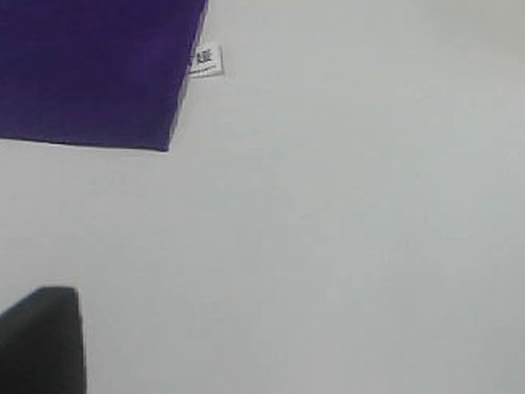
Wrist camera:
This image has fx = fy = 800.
(1) Estimate the camera's range to the tag at (207, 63).
Solution: ~18.7in
(2) Is the tag at (207, 63) left or right of the gripper, and by how much?
Solution: Left by 2.8in
